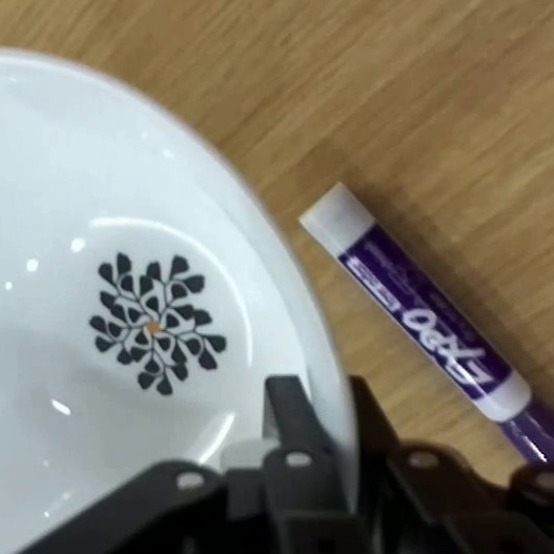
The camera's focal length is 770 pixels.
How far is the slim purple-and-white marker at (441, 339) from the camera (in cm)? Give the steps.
Physical size ≈ 1.6 cm
Edges: (426, 354), (465, 317)
Size in pixels = √((465 - 426)² + (354 - 317)²) = 54 px
Distance from the camera = focal length · physical size / size in pixels = 770 · 1.6 / 54 = 22.8 cm
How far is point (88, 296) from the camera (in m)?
0.21
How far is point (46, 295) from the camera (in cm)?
21.1
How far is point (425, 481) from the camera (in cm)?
12.1
